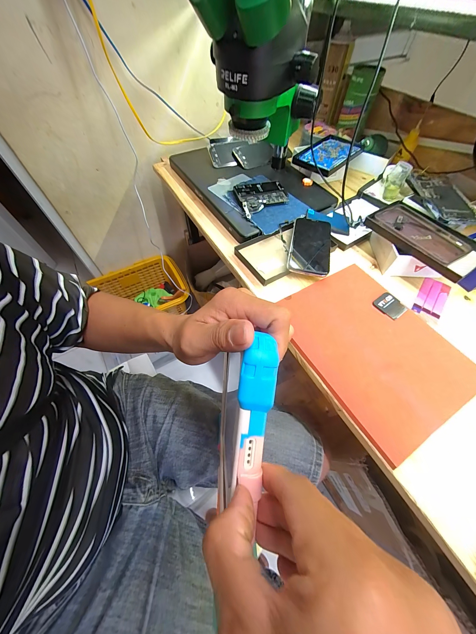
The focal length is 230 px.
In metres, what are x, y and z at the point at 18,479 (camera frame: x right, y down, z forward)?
(-0.190, 0.141, 0.196)

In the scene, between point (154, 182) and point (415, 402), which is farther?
point (154, 182)

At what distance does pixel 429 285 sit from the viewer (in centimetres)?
39.0

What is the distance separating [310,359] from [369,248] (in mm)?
286

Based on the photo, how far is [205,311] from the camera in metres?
0.180

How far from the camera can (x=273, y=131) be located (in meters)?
0.452

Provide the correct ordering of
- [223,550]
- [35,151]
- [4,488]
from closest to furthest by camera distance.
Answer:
[223,550], [4,488], [35,151]

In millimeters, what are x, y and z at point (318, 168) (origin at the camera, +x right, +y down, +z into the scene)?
(176, -325, 495)

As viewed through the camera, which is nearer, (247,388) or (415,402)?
(247,388)

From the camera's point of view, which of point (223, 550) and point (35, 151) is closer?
point (223, 550)

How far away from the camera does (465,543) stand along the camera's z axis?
220 mm

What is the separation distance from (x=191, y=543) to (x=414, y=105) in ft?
3.339

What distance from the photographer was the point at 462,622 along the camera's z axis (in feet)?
1.179

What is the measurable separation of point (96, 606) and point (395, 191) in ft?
2.839

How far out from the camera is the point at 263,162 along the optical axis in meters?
0.566

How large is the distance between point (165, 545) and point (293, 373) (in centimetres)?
62.6

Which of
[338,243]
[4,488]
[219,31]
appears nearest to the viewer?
[4,488]

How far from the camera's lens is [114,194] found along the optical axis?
661 mm

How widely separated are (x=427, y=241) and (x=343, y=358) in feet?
0.831

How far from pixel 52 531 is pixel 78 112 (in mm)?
745

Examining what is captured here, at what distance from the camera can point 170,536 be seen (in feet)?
1.171

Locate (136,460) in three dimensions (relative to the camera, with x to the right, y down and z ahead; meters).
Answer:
(-0.157, 0.224, 0.352)

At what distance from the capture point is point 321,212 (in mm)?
472
